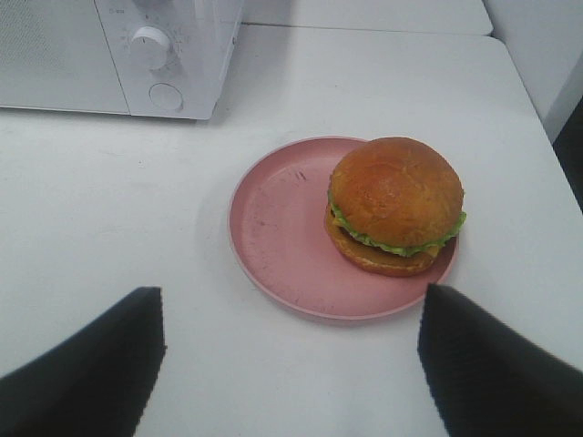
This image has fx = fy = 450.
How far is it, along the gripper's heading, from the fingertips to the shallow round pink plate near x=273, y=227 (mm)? 298 mm in the pointing direction.
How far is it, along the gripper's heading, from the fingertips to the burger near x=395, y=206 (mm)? 215 mm in the pointing direction.
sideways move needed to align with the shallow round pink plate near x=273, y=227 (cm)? 1.1 cm left, approximately.
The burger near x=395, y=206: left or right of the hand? Going by the photo, right.
